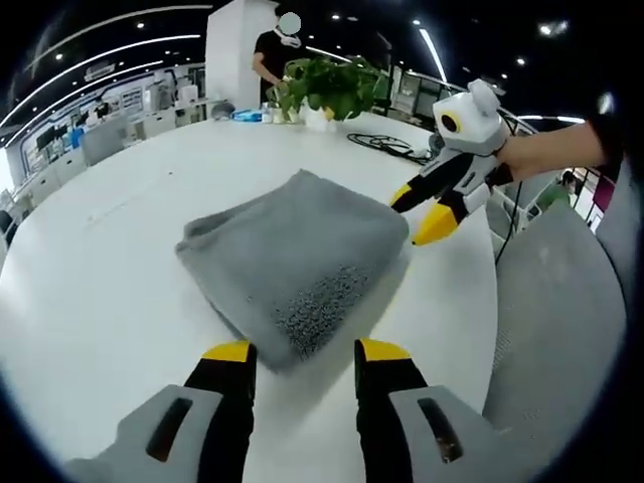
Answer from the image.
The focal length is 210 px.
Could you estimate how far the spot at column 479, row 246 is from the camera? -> about 10.9 in
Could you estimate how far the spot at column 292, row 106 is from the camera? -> about 23.1 in
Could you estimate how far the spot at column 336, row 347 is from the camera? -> about 6.0 in
